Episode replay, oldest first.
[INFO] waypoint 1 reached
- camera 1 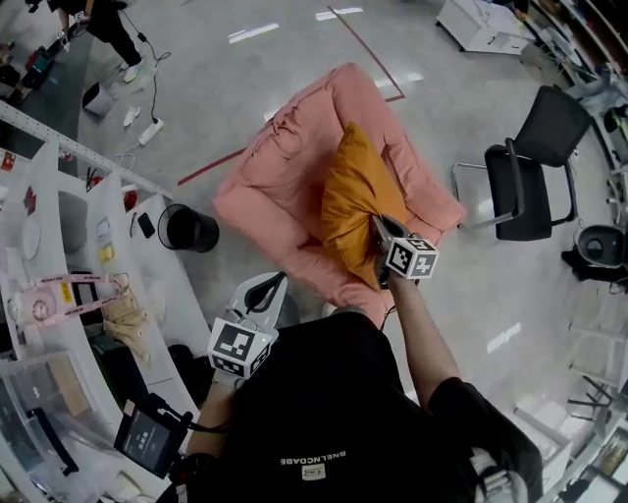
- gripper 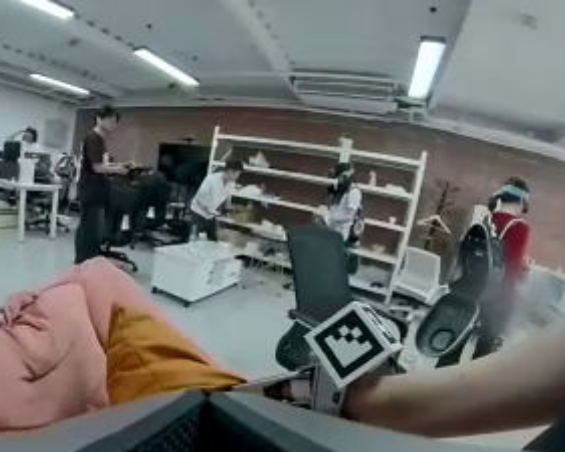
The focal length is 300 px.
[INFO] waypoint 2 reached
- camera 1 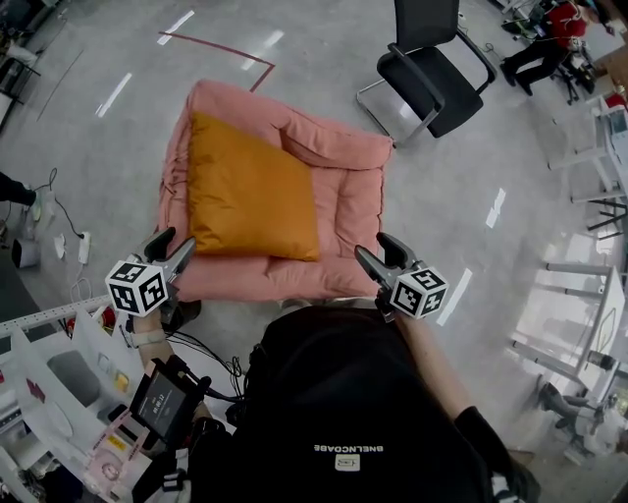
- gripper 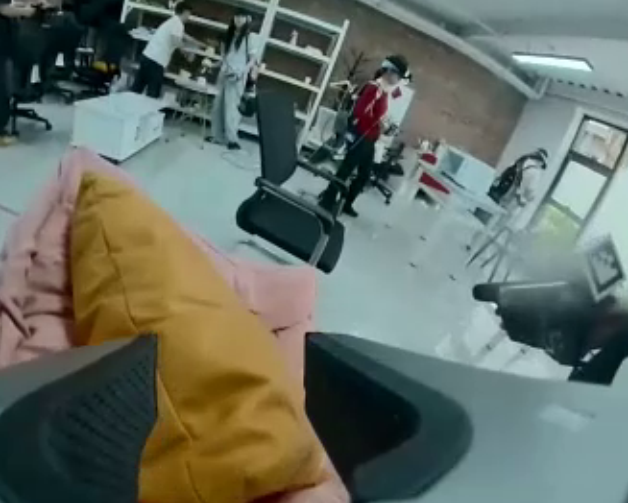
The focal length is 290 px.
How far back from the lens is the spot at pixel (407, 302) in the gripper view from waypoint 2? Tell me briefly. Approximately 2.30 m.
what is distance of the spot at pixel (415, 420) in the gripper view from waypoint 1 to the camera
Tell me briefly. The spot at pixel (415, 420) in the gripper view from waypoint 1 sits about 0.26 m away.
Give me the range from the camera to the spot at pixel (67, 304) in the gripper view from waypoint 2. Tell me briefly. Looks like 0.21 m.
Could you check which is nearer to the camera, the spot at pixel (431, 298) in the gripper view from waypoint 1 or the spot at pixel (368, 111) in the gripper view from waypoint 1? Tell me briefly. Closer: the spot at pixel (431, 298) in the gripper view from waypoint 1
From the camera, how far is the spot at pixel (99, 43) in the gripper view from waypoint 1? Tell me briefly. It's 3.19 m away.
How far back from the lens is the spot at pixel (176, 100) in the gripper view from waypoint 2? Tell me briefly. The spot at pixel (176, 100) in the gripper view from waypoint 2 sits about 3.33 m away.
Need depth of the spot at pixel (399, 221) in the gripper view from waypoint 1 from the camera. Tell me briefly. About 4.31 m from the camera.
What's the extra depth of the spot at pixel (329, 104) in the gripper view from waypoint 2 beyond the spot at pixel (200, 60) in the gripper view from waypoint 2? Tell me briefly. That's about 0.88 m.
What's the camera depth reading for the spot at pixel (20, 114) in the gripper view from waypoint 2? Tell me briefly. Estimated at 1.51 m.
